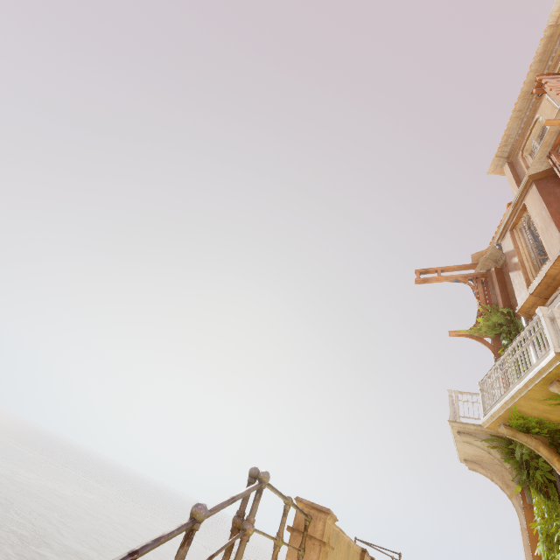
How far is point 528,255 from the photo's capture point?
9.80m

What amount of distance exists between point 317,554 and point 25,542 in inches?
1705

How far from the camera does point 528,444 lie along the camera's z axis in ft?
21.3

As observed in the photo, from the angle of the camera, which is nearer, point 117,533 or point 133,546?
point 133,546

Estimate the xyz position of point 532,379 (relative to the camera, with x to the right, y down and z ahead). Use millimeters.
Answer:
(4973, 1956, 5516)

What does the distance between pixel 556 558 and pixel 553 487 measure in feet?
4.56

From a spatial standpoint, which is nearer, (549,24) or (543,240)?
(543,240)

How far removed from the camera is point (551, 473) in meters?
6.95

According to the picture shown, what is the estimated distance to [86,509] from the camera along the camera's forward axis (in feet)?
182

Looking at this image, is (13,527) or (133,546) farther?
(133,546)

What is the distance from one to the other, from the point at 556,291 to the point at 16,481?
80.1 m

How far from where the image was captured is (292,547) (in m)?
3.30

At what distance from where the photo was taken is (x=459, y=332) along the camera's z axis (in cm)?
1170

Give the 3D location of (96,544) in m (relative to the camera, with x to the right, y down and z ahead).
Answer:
(-24.90, 35.95, 38.03)

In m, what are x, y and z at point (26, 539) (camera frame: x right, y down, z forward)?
(-26.65, 27.29, 29.45)

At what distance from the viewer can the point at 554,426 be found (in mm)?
6230

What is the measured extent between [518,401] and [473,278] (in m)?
8.66

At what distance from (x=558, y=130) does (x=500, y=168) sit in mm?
4819

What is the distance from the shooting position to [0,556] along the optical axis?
2370 cm

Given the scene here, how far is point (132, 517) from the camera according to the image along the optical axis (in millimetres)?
70688

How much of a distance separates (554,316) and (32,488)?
260ft

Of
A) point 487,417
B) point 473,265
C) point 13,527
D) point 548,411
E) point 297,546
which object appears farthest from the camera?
point 13,527

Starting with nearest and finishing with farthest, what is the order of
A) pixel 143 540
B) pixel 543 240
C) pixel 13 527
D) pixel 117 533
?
pixel 543 240 → pixel 13 527 → pixel 117 533 → pixel 143 540
